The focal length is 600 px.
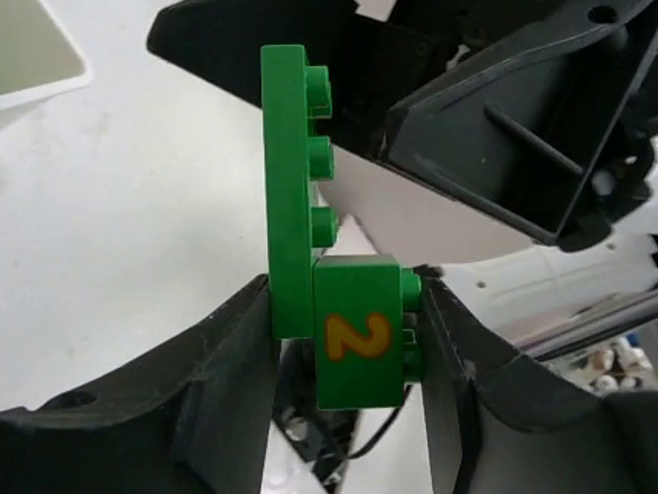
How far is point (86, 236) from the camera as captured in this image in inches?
16.61

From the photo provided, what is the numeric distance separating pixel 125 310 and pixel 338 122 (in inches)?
10.00

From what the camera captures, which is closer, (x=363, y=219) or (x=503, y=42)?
(x=503, y=42)

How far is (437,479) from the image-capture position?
106 mm

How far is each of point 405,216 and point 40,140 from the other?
496mm

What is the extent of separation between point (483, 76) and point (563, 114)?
5.2 cm

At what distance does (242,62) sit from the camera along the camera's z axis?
0.644ft

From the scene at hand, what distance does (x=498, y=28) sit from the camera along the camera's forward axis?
199mm

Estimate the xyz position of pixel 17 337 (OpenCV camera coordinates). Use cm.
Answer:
(-17.1, 5.0, 34.8)

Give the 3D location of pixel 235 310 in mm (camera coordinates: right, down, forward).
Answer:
(-18, 12, 120)

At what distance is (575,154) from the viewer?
0.176 meters

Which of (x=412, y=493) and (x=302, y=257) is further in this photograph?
(x=412, y=493)

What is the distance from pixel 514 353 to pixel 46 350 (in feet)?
1.082

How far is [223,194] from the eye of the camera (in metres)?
0.587

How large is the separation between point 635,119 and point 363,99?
0.439ft

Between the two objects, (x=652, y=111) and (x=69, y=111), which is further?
(x=69, y=111)

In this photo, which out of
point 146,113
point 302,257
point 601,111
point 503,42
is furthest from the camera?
point 146,113

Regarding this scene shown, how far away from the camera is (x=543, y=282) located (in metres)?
0.493

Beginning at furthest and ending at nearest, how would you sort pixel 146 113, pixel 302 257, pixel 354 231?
pixel 354 231 → pixel 146 113 → pixel 302 257

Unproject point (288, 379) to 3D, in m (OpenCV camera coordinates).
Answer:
(-0.035, 0.115, 0.534)

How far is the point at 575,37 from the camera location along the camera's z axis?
155 millimetres

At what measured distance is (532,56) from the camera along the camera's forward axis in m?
0.150

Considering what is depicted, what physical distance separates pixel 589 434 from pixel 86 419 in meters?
0.049
